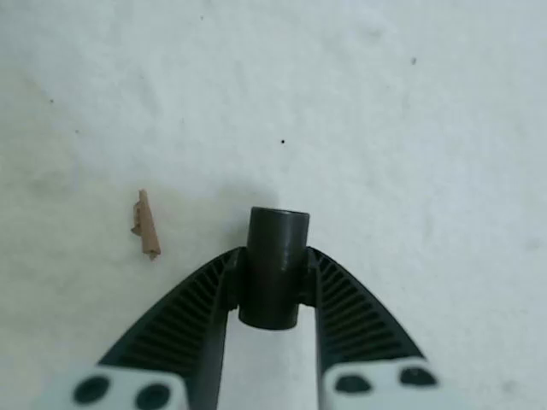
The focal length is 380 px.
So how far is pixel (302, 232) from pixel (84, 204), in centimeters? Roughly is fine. About 7 centimeters.
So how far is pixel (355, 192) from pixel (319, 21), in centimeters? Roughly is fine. About 6 centimeters.
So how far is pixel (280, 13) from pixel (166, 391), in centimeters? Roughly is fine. About 11 centimeters.
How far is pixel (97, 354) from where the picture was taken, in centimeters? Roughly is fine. Maybe 13 centimeters.
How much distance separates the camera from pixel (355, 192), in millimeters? About 132 millimeters from the camera.
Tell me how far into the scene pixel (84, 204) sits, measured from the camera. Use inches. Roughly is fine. About 5 inches from the camera.
